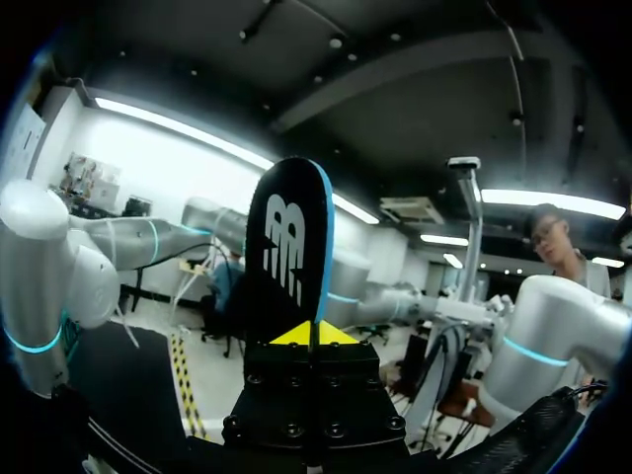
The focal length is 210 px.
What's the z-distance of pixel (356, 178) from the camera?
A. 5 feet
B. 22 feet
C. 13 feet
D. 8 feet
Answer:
C.
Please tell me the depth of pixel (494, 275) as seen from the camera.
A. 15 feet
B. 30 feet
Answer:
A.
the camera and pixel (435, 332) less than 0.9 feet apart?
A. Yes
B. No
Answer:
B.
